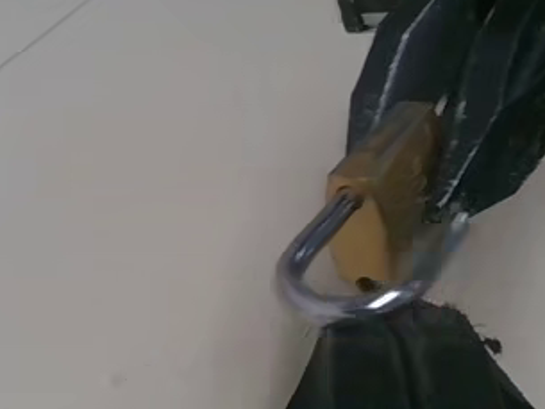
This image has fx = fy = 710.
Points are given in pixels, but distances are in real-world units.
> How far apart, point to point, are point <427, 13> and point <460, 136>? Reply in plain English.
Roughly 0.035 m.
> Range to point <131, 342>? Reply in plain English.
That's 0.232 m.
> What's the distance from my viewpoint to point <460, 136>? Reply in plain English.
It's 0.108 m away.
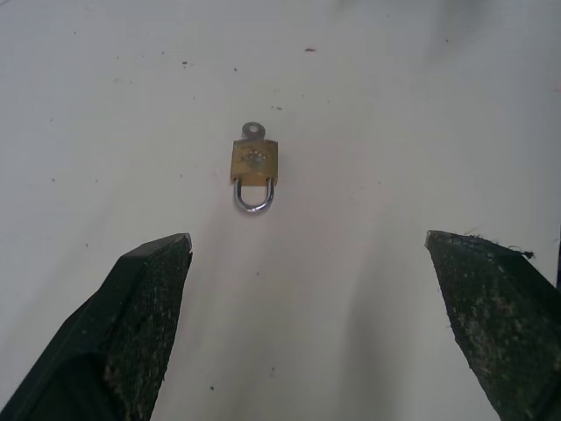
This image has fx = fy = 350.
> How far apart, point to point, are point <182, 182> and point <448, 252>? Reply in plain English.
Roughly 0.129 m.
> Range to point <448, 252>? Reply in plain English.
That's 0.091 m.
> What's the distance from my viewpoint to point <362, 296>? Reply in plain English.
It's 0.148 m away.
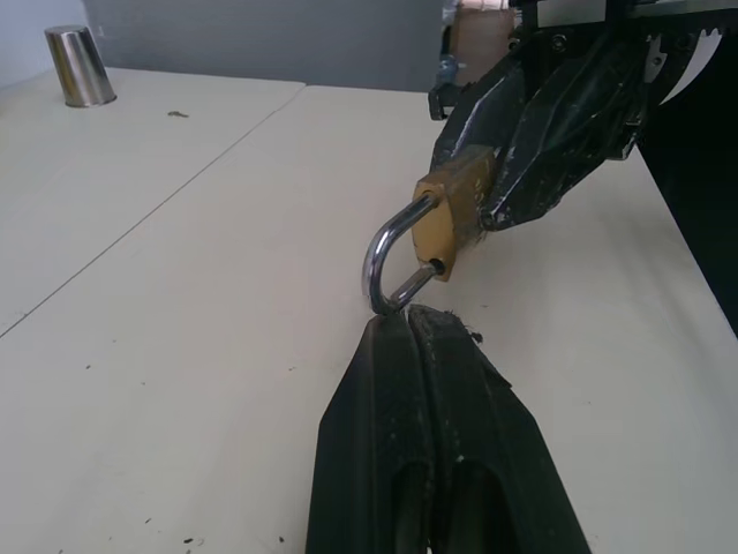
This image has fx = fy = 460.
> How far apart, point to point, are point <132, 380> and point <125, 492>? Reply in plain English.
Roughly 0.056 m.
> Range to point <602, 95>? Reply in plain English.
That's 0.108 m.
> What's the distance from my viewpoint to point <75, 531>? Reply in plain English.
It's 0.156 m away.
